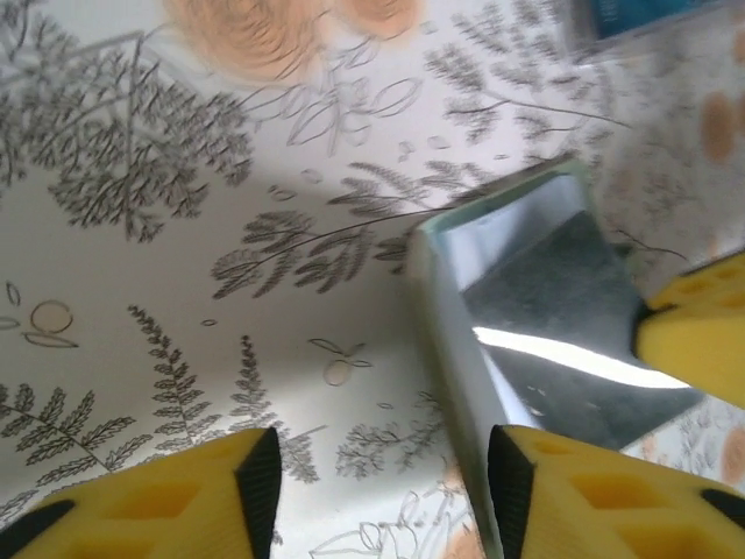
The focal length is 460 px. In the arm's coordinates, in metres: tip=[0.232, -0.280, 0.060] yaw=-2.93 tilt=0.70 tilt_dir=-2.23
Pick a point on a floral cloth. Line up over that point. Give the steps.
Floral cloth: at (224, 168)
Spot straight below the gripper: (301, 397)
Error right in the picture ≈ -0.021 m
Error up in the picture ≈ 0.064 m
Picture right, in the arm's axes = (cos(yaw), sin(yaw)) = (cos(-2.93), sin(-2.93)) = (-0.978, -0.210)
Picture up, in the arm's axes = (-sin(yaw), cos(yaw)) = (0.210, -0.978)
Move = error right × picture right + error up × picture up = -0.021 × (-0.978, -0.210) + 0.064 × (0.210, -0.978) = (0.034, -0.058) m
New position = tip + move = (0.232, -0.280) + (0.034, -0.058) = (0.266, -0.338) m
Distance to move = √(0.034² + (-0.058)²) = 0.067 m
Lined up already (within 0.02 m)? 0.067 ≥ 0.02, so no
